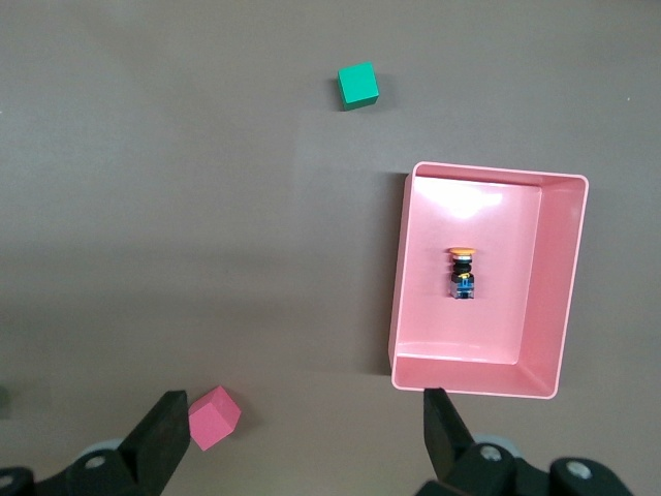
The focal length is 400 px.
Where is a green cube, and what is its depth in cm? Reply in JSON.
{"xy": [356, 85], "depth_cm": 57.2}
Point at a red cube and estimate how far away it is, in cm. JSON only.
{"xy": [213, 416], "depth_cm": 61.8}
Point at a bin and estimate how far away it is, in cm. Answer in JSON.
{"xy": [476, 373], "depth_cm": 63.9}
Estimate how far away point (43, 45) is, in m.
0.603
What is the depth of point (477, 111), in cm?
62.0
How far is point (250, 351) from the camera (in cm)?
66.9
